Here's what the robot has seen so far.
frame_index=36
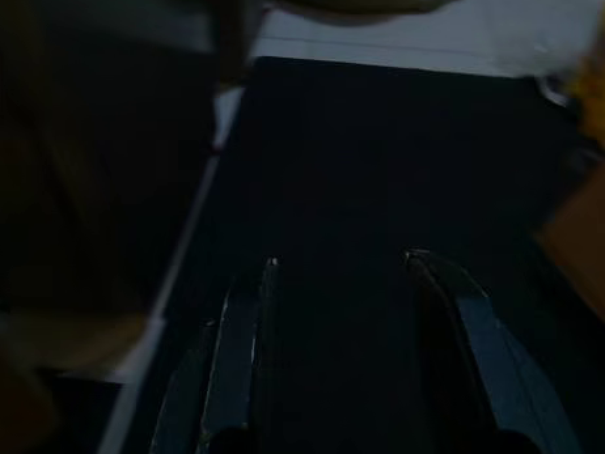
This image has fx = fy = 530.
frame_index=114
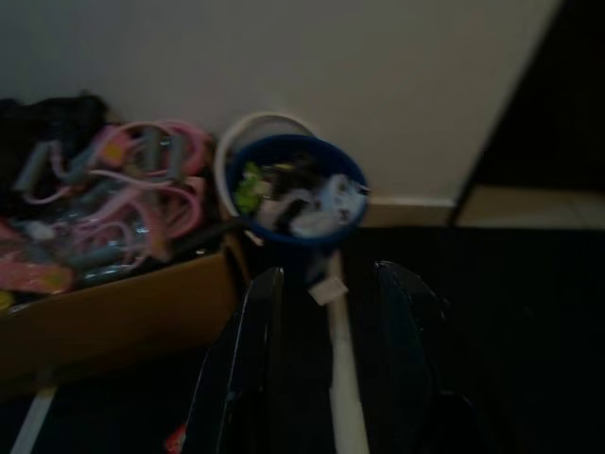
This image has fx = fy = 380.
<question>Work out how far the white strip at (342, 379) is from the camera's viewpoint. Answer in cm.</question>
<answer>80.7cm from the camera.</answer>
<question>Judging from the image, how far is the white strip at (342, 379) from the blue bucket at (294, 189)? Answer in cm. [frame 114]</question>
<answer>Around 41.2cm, point to point.</answer>
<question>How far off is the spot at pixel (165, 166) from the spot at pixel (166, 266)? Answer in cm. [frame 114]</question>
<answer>Looks like 19.8cm.</answer>
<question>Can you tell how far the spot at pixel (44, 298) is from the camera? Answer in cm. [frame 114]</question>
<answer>Estimated at 55.0cm.</answer>
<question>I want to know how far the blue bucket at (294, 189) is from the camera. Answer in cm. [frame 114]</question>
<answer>Estimated at 80.6cm.</answer>
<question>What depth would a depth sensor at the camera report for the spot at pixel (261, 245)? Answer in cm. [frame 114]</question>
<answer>About 74.6cm.</answer>
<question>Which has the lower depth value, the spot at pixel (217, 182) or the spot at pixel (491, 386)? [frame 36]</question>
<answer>The nearer one is the spot at pixel (491, 386).</answer>
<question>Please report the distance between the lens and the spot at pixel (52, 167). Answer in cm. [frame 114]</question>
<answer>The camera is 67.8cm from the spot at pixel (52, 167).</answer>
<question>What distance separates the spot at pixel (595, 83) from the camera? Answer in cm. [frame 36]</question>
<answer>113.5cm from the camera.</answer>
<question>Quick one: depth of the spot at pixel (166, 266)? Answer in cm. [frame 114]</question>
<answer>The camera is 62.4cm from the spot at pixel (166, 266).</answer>
